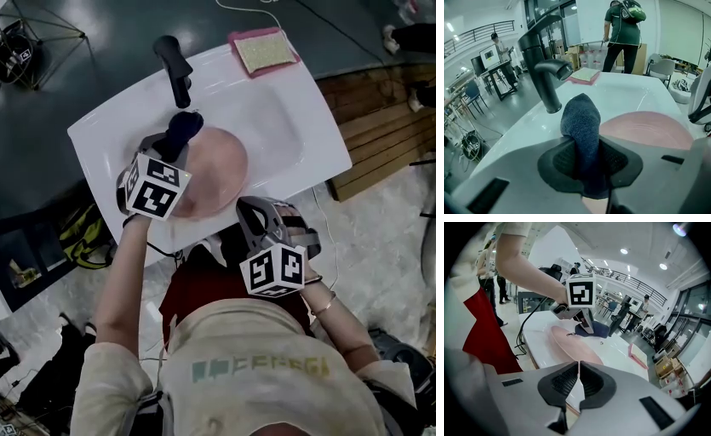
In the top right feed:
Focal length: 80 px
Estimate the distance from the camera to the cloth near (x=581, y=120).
Roughly 0.10 m
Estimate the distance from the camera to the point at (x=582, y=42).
Roughly 2.03 m
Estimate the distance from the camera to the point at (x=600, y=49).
Roughly 1.68 m
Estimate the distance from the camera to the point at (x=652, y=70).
Roughly 0.90 m
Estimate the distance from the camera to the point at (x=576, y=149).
Roughly 0.09 m
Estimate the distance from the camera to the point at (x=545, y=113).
Roughly 0.21 m
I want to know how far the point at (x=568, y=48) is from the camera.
Roughly 2.12 m
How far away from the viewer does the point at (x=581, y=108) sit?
Roughly 0.10 m
